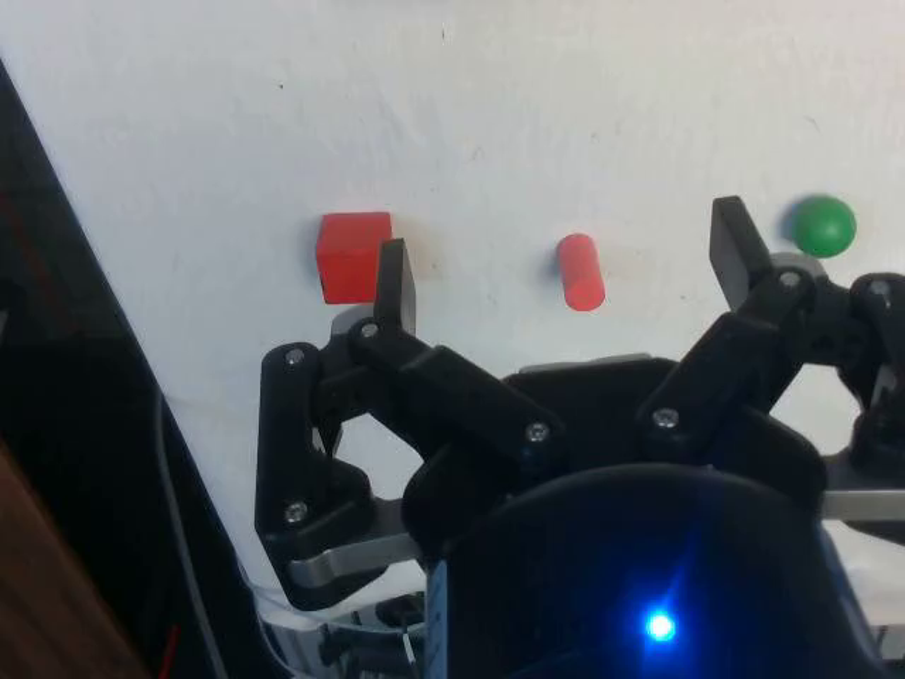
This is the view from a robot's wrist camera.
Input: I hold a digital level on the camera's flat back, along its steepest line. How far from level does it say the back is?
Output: About 39 degrees.
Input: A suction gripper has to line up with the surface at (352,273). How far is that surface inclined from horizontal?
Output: About 3 degrees.
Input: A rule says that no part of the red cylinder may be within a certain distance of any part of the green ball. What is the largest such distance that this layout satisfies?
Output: About 14.0 cm.
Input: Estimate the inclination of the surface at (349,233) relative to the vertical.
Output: About 1 degree.
